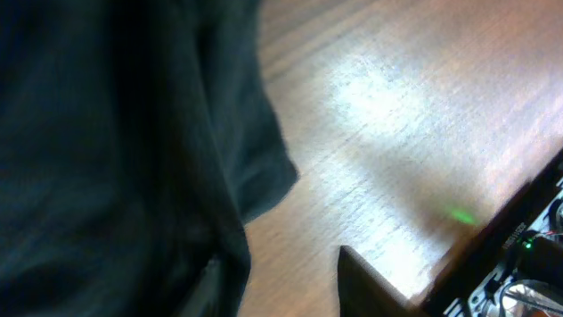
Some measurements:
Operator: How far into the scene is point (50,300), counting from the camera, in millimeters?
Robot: 145
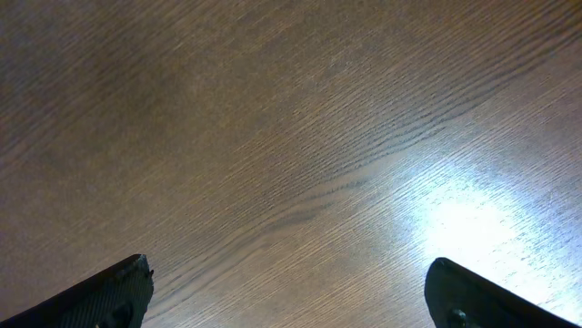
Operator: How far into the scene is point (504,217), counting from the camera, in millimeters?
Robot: 256
